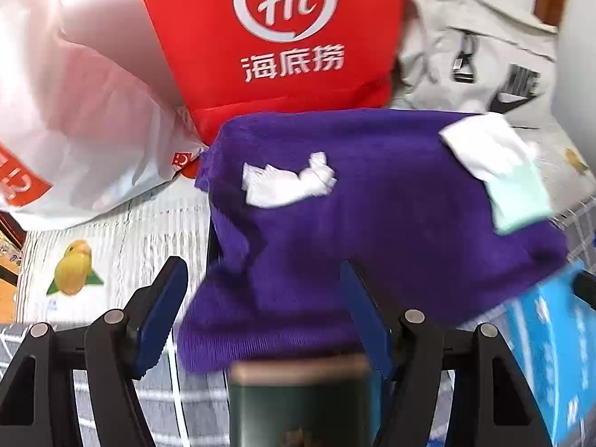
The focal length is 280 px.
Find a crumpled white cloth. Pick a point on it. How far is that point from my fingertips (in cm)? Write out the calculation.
Where the fingertips would meet: pixel (263, 262), depth ≈ 13.1 cm
Crumpled white cloth: pixel (289, 181), depth ≈ 25.0 cm
Ahead = object depth − fingertip depth = 25.0 − 13.1 = 11.9 cm
Right of the fingertips ≈ 2.3 cm
Down from the fingertips ≈ -4.2 cm
Total distance = √(ahead² + right² + down²) = √(11.9² + 2.3² + (-4.2)²) = 12.8 cm
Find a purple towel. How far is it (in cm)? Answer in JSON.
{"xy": [359, 202], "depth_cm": 24.3}
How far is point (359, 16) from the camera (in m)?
0.20
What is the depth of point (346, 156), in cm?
27.2
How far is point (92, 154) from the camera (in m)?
0.20
